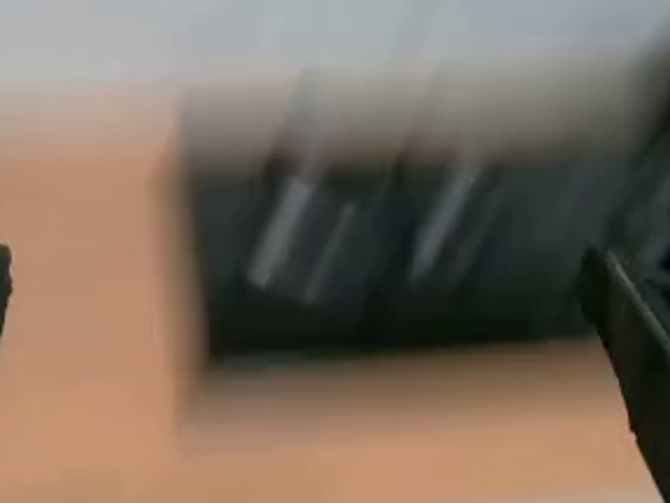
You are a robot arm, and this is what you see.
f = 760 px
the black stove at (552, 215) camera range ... 63cm
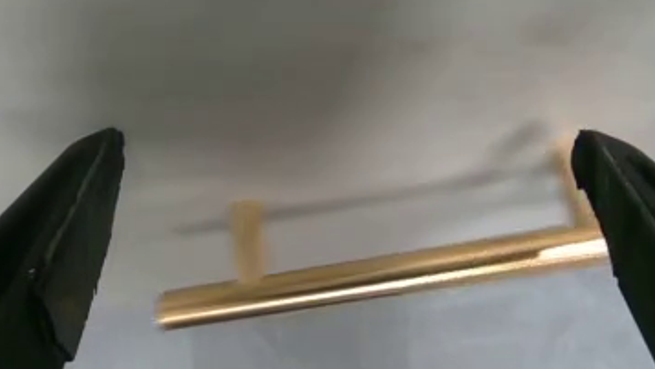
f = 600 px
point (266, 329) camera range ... 64cm
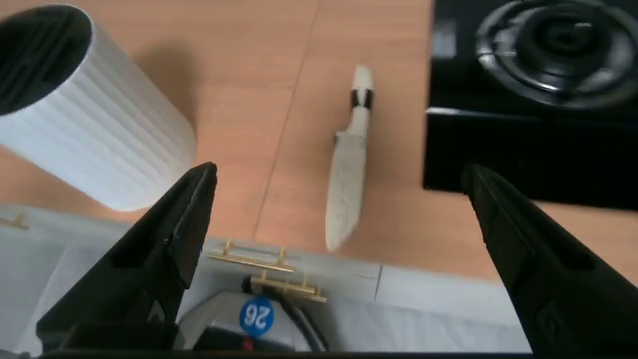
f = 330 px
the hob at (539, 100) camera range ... 43cm
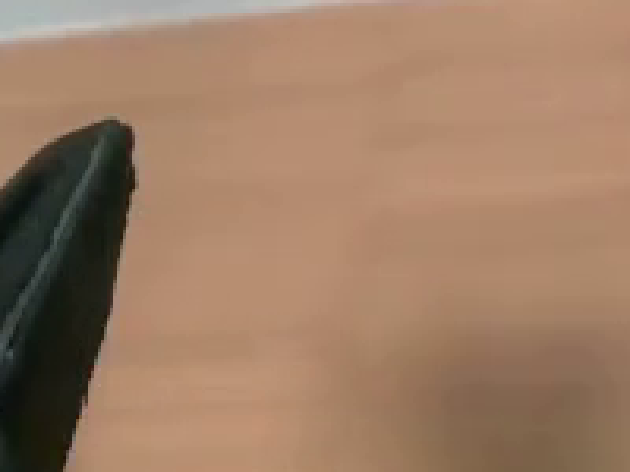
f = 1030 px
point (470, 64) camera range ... 76cm
